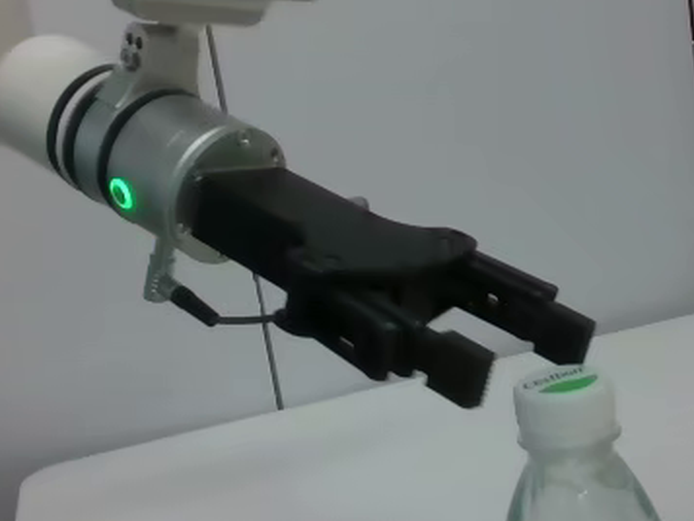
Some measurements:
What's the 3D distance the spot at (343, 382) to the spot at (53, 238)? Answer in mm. Approximately 255 millimeters.
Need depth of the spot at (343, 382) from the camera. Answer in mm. Around 969 millimeters.
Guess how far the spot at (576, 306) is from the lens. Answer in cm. 100.3 centimeters.
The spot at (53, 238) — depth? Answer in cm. The depth is 89.6 centimeters.
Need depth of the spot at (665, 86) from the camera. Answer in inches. Somewhere near 38.5 inches.
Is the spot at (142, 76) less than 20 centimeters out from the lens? no
